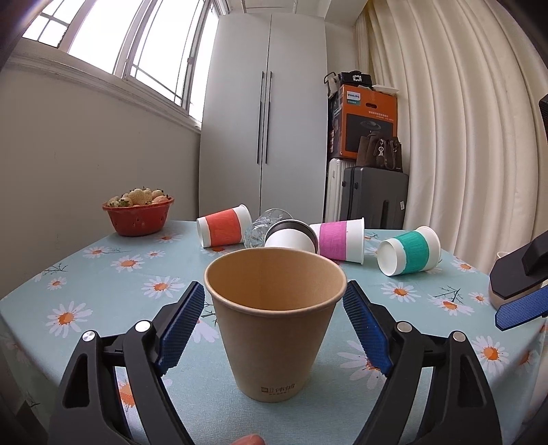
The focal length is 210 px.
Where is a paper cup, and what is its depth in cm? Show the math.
Position in the image: (223, 227)
Edge pixels: (198, 236), (251, 220)
Size in pixels = sqrt((251 - 198)^2 + (236 - 220)^2) = 55 px
Physical size ≈ 9.7 cm
Distance = focal length * physical size / size in pixels = 210 * 9.7 / 55 = 37.0 cm
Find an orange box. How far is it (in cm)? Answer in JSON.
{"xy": [364, 110], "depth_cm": 118.1}
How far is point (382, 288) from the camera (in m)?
0.25
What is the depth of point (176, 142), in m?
1.17
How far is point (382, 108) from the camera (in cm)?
116.4
